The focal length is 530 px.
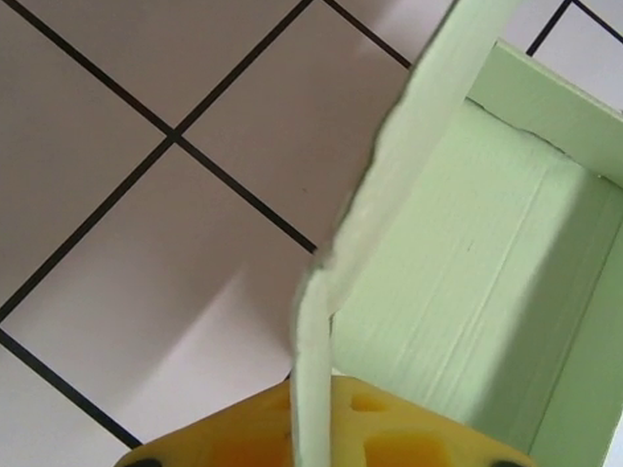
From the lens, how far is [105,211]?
0.207 metres

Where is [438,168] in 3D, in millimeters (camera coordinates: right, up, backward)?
(58, 30, -238)

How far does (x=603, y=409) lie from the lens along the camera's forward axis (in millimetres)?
202

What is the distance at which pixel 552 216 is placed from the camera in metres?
0.245

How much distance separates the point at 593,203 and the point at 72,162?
236 mm

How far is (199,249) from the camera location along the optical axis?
0.212 metres

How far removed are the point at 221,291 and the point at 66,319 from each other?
0.058 metres

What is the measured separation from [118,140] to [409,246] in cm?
13.0

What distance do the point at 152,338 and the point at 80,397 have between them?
0.107 ft

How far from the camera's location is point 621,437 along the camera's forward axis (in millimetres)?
233

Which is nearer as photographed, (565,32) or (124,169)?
(124,169)

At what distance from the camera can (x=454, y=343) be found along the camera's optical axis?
0.224m

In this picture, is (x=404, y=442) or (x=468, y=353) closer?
(x=404, y=442)

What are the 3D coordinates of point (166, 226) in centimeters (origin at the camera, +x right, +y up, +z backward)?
(-5.9, 0.3, -21.1)

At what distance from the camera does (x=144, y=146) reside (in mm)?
215

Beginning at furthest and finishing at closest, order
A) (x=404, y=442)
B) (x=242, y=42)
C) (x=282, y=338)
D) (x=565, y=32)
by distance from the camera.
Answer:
(x=565, y=32) → (x=242, y=42) → (x=282, y=338) → (x=404, y=442)

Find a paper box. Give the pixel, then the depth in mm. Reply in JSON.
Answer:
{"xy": [513, 279], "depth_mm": 236}

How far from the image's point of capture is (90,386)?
19.4 centimetres
